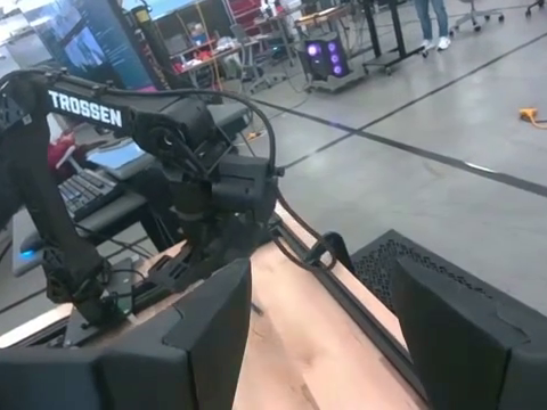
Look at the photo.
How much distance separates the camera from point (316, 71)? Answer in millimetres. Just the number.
4900
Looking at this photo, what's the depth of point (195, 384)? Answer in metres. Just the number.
0.067
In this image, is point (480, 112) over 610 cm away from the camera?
no
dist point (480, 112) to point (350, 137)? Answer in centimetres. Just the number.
105.5
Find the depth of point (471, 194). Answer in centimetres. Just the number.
201.0
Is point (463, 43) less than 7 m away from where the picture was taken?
yes
